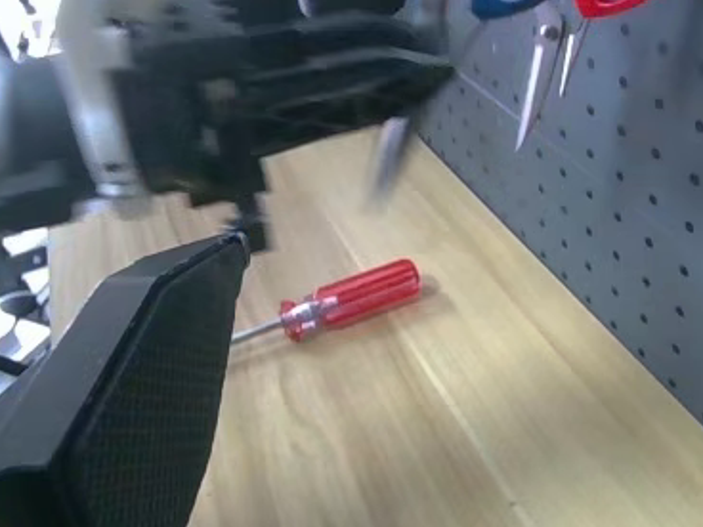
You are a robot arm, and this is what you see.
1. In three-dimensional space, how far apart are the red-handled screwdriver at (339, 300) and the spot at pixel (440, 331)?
6 centimeters
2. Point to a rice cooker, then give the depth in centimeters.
I'd need a view that shows the rice cooker, and this one doesn't.
